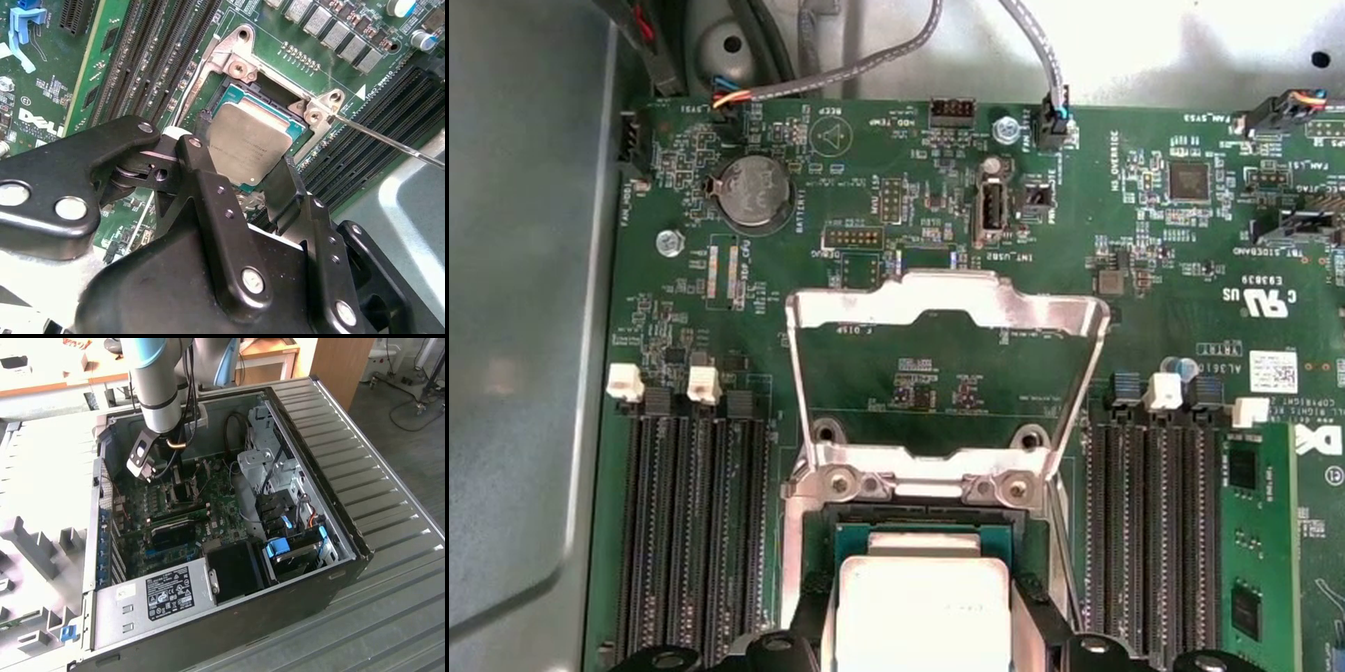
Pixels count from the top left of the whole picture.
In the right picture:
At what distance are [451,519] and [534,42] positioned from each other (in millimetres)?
105

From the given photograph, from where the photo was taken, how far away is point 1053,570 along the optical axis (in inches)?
6.30

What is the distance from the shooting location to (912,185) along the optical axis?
175mm

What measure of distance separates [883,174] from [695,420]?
86 mm

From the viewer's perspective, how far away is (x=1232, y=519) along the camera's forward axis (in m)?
0.154

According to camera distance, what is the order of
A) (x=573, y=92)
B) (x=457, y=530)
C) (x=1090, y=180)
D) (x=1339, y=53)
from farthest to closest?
(x=1339, y=53)
(x=1090, y=180)
(x=573, y=92)
(x=457, y=530)

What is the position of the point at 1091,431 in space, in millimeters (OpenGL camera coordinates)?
(52, -26, -164)

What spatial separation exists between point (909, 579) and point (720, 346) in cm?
8.0

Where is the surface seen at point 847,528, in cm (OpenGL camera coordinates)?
(-1.3, -4.9, -15.4)

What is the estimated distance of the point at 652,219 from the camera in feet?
0.567

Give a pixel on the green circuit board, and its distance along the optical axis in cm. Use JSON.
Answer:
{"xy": [898, 192], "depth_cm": 17.4}

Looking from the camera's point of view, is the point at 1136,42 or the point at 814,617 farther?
the point at 1136,42

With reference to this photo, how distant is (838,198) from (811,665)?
12.1 centimetres

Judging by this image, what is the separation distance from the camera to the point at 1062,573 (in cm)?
16.1

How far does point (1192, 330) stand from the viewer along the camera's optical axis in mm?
170

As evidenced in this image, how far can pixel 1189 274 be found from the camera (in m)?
0.172

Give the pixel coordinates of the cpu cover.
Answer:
(946, 293)

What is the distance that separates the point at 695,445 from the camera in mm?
161

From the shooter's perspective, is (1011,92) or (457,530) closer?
(457,530)
